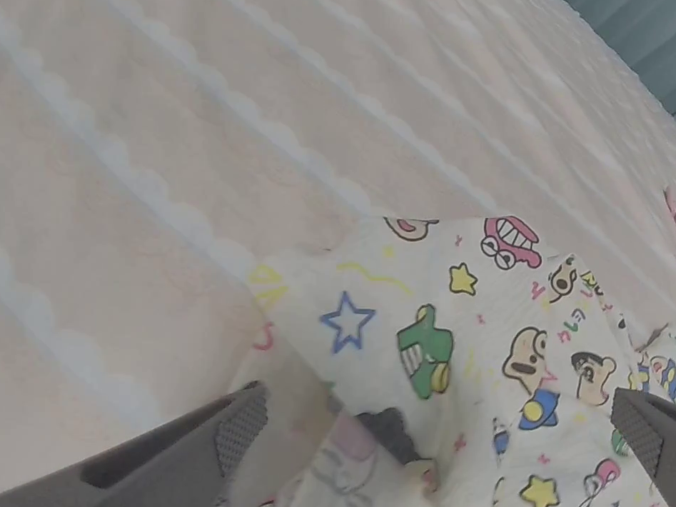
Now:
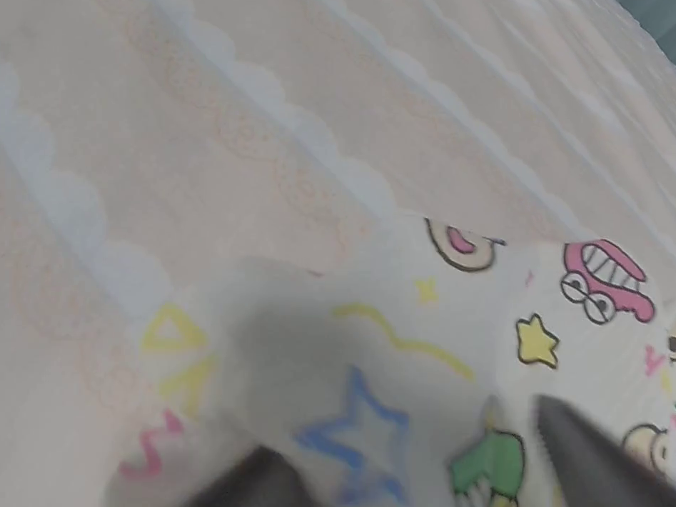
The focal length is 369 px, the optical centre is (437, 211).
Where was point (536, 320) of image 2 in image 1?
[463, 266]
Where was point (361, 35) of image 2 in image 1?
[337, 87]
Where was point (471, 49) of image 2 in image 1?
[416, 82]
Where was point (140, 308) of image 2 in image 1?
[243, 273]
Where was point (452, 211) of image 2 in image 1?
[405, 205]
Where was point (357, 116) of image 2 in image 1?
[342, 149]
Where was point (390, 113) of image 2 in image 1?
[362, 145]
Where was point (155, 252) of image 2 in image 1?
[244, 243]
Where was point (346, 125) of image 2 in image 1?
[336, 156]
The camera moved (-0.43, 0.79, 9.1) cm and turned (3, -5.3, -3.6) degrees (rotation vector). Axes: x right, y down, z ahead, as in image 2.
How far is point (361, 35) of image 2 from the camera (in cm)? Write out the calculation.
In image 1: (337, 87)
Lens distortion: too large to triangulate
Depth by eye ≈ 17.1 cm
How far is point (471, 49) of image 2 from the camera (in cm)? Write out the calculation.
In image 1: (416, 82)
Lens distortion: too large to triangulate
Depth by eye ≈ 22.3 cm
